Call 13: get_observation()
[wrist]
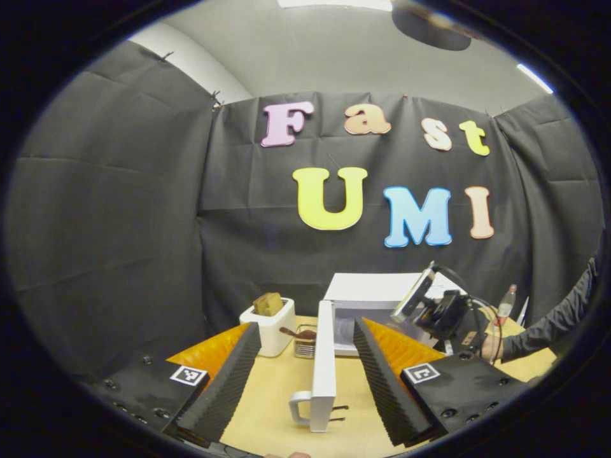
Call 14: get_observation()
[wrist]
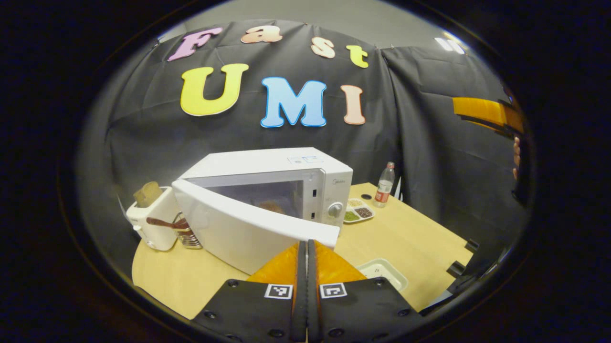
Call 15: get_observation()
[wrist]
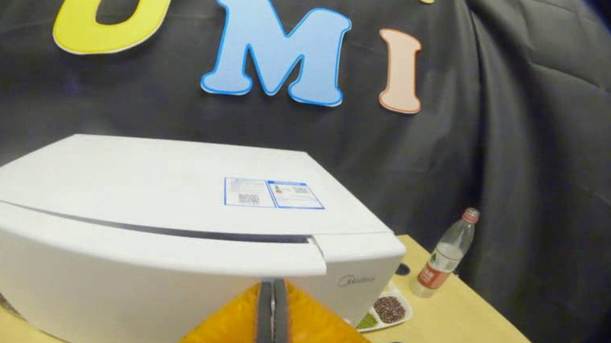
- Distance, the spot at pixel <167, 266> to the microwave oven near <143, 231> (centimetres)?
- 3.8 centimetres
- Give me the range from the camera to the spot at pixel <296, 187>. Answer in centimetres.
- 27.7 centimetres
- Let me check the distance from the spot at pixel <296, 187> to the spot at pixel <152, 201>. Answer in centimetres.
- 15.0 centimetres
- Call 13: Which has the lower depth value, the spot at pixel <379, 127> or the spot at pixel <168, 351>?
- the spot at pixel <168, 351>
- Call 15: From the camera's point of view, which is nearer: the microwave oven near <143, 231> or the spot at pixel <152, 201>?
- the microwave oven near <143, 231>
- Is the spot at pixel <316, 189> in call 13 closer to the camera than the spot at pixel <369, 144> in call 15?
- no
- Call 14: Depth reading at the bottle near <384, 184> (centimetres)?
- 60.6 centimetres
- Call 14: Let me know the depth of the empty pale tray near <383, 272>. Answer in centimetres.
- 29.5 centimetres
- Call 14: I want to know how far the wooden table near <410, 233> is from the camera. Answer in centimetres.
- 44.3 centimetres
